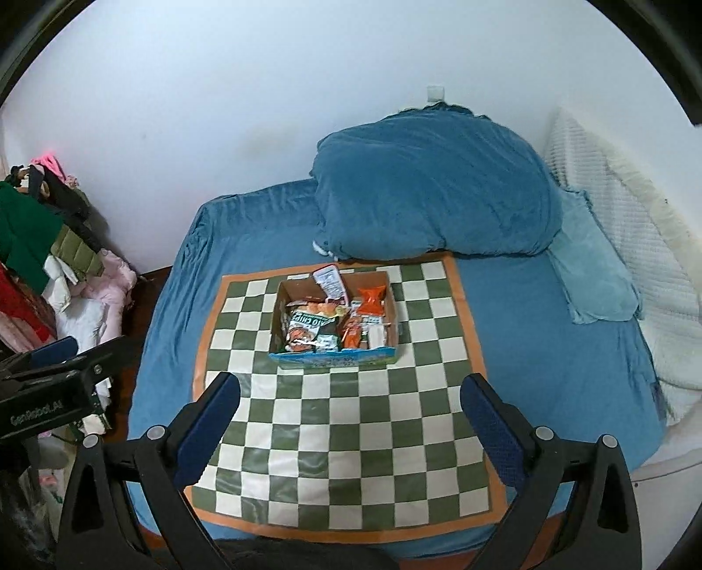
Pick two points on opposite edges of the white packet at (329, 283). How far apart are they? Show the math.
Physical size ≈ 10.8 cm
Edge pixels: (323, 268), (336, 300)
Size in pixels = √((336 - 323)² + (300 - 268)²) = 35 px
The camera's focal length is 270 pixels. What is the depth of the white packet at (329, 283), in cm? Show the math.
Depth = focal length × physical size / size in pixels = 270 × 10.8 / 35 = 83.3 cm
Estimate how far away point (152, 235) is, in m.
1.478
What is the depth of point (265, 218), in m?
1.181
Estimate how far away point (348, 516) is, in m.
0.489
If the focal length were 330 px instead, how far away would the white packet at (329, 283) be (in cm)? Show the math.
Depth = focal length × physical size / size in pixels = 330 × 10.8 / 35 = 101.8 cm
